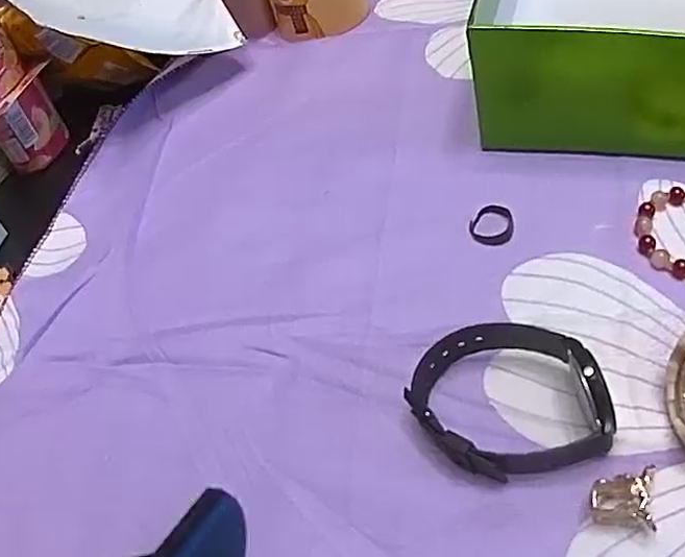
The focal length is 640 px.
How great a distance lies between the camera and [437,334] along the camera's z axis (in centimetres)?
25.9

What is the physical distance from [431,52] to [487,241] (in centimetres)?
17.2

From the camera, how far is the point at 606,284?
25.2 centimetres

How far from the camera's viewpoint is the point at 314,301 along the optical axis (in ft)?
0.938

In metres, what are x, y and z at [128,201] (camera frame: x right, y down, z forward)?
(-0.131, -0.046, 0.371)

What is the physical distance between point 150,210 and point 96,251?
0.040m

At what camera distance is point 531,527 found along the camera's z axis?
7.84 inches

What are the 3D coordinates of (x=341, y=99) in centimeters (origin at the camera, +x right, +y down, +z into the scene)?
(-0.4, -10.8, 38.1)

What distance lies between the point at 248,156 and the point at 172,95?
11.5cm

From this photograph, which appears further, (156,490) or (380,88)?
(380,88)

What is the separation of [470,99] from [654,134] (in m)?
0.111

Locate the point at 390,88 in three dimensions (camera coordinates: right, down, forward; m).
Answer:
(0.026, -0.115, 0.377)

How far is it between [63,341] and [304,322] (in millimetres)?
137

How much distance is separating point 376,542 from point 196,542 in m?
0.132

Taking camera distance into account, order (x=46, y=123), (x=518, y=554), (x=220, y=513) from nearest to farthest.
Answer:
(x=220, y=513), (x=518, y=554), (x=46, y=123)

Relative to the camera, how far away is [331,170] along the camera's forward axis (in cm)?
34.1

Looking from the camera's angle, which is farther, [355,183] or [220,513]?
[355,183]

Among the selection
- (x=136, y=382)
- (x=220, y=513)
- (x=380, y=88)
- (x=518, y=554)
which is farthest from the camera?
(x=380, y=88)

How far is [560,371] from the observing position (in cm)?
23.3

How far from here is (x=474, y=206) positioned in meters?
0.299

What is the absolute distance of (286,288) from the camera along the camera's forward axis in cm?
29.6

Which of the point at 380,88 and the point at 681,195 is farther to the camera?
the point at 380,88

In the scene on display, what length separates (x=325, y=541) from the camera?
217 mm
